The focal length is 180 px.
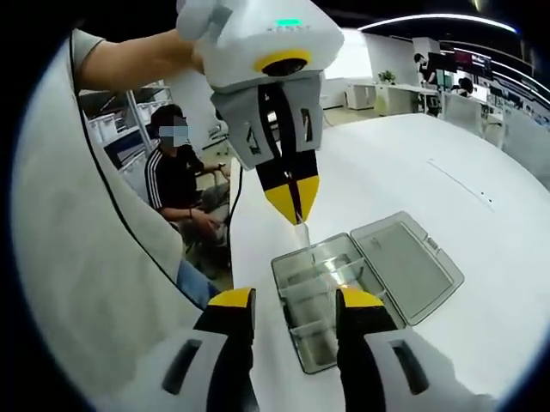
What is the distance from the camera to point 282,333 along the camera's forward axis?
0.657ft

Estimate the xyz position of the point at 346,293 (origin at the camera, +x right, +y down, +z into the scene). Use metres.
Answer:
(0.035, 0.051, 0.097)

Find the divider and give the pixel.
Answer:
(301,233)

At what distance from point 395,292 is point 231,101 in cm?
26.8

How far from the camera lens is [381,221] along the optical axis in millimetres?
264

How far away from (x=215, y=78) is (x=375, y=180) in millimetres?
412

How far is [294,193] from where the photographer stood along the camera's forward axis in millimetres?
158

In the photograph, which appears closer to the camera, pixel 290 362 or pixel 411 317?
pixel 411 317

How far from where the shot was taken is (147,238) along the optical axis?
181mm

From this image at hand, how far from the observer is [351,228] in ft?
1.021

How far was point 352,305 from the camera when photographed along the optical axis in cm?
8.2

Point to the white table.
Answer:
(481, 197)

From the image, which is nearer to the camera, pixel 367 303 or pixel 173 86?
pixel 367 303

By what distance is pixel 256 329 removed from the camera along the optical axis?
8.31 inches

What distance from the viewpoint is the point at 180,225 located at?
0.879 meters

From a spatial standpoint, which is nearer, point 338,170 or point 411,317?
point 411,317

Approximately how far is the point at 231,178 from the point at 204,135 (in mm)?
3921

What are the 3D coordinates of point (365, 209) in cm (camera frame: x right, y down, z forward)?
(15.2, 0.1, 33.8)

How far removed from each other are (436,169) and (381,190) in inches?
8.44

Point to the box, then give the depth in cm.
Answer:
(326, 292), 23.4 cm
